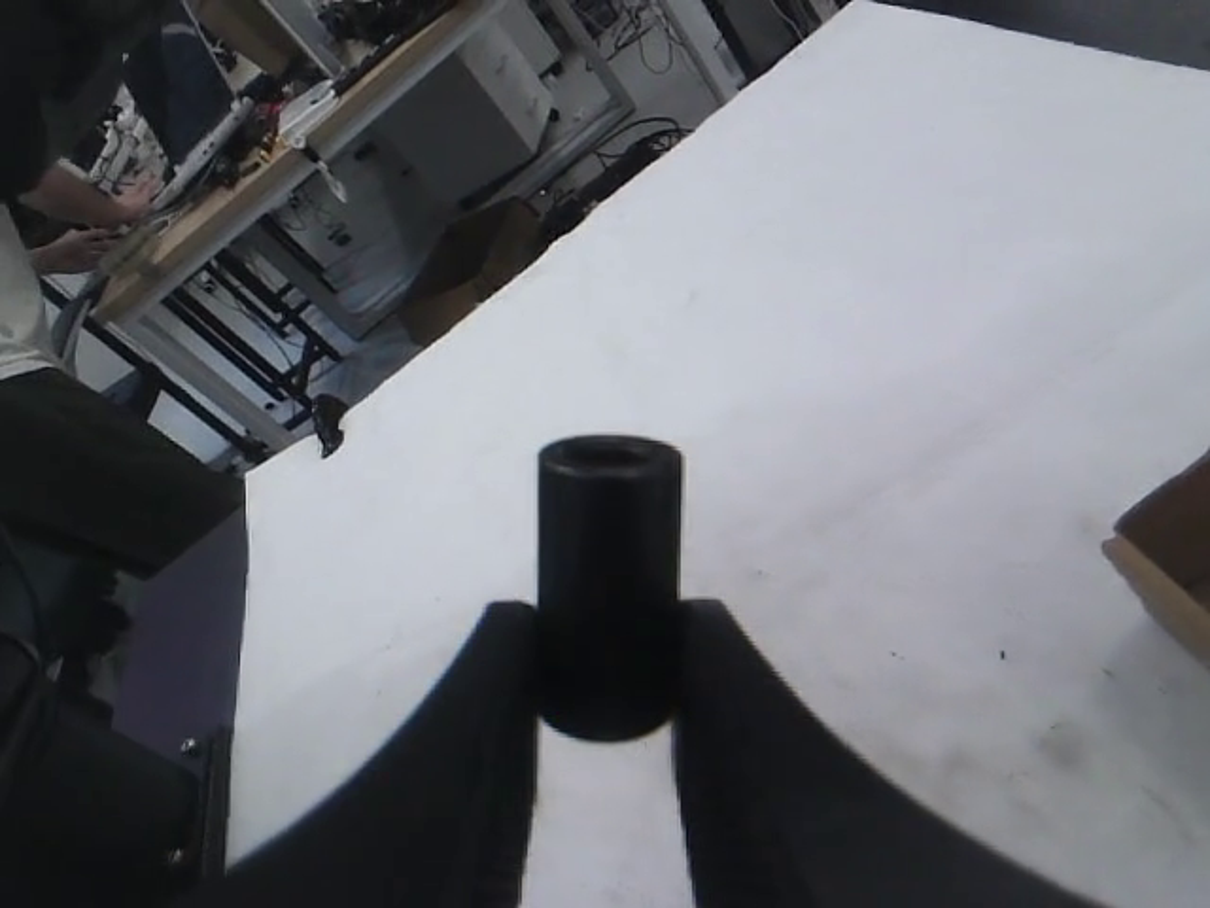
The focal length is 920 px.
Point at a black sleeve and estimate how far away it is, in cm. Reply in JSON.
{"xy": [605, 581], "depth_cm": 10.5}
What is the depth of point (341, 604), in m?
0.55
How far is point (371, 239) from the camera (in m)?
3.66
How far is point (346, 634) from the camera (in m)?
0.52
